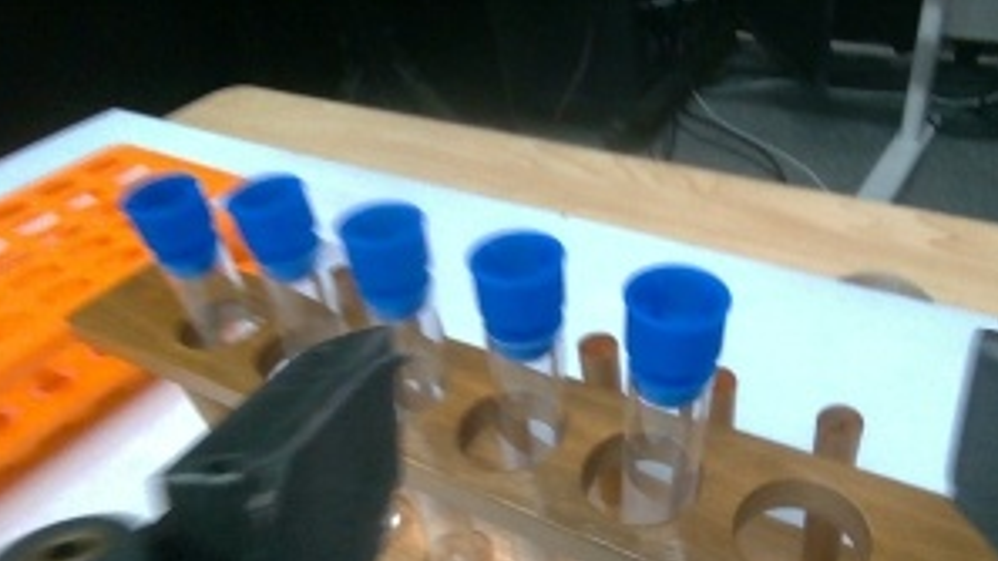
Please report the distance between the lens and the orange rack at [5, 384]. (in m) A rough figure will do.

Roughly 0.25 metres.

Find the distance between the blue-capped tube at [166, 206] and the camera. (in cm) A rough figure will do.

It's about 15 centimetres away.

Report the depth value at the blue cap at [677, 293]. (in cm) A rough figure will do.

Roughly 12 centimetres from the viewpoint.

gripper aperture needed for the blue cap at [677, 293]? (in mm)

Best guess: 14 millimetres.

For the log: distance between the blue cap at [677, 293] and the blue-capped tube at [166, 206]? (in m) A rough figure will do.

approx 0.11 metres

